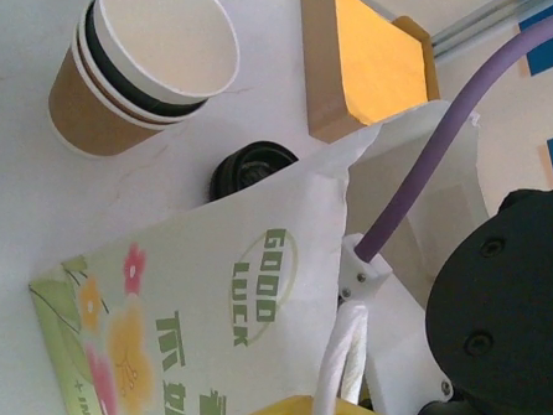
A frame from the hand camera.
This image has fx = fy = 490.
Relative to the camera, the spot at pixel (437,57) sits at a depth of 89.3cm.
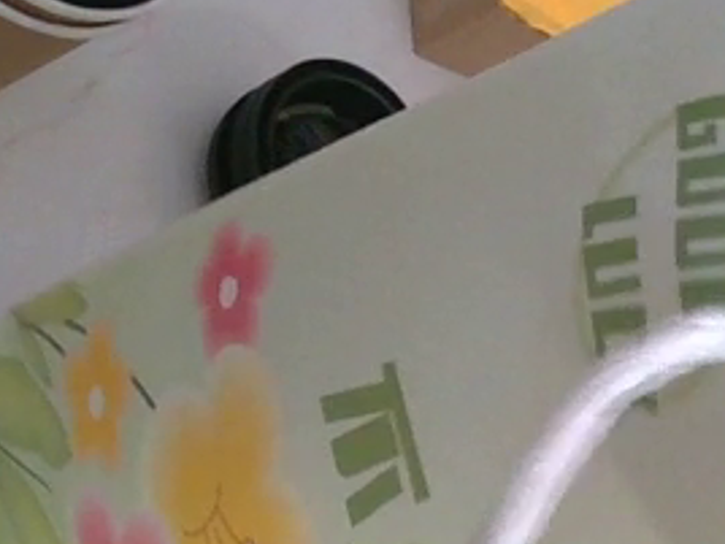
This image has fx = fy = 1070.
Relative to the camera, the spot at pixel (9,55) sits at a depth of 32.1cm.
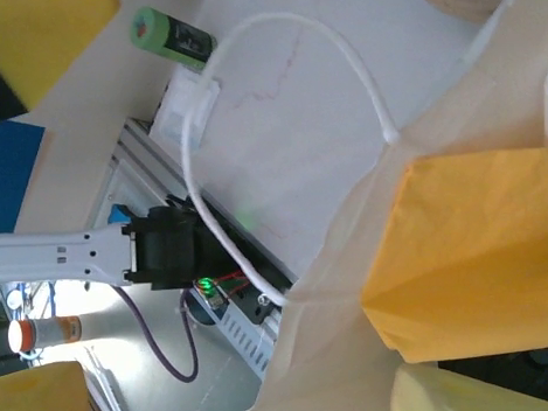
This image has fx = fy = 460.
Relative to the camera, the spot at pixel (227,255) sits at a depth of 53.5cm.
